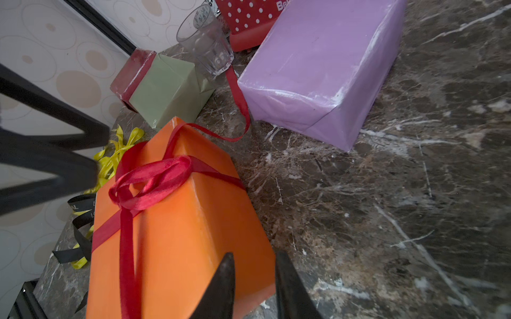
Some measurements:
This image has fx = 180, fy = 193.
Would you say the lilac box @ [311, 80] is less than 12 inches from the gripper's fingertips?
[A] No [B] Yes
B
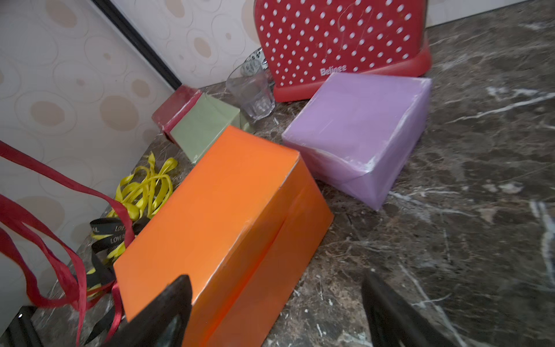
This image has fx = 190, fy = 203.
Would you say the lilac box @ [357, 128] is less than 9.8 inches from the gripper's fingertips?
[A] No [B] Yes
B
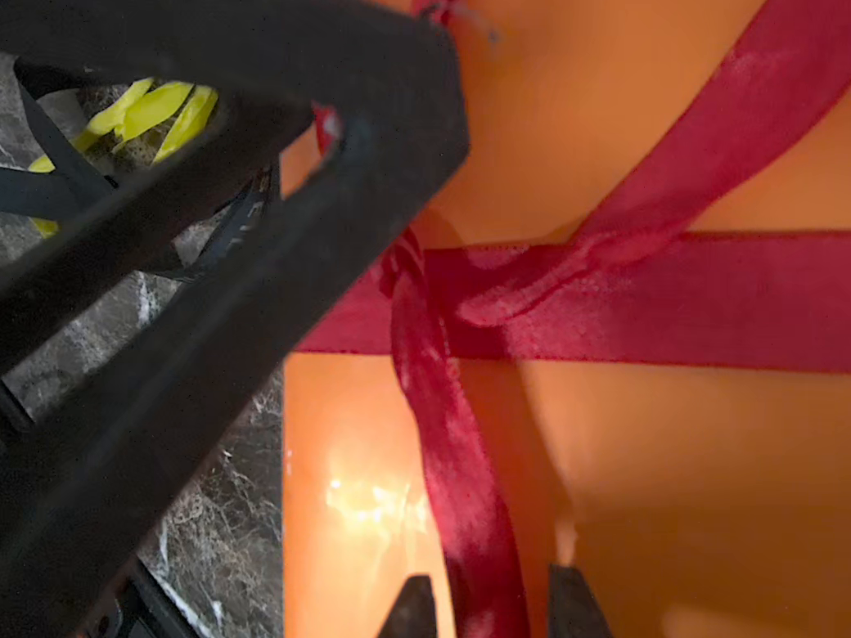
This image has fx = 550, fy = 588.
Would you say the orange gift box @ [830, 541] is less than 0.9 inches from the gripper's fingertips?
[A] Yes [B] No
B
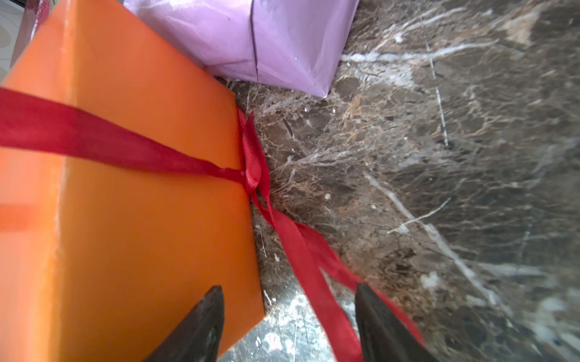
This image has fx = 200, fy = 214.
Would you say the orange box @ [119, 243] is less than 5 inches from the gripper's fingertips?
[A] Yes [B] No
A
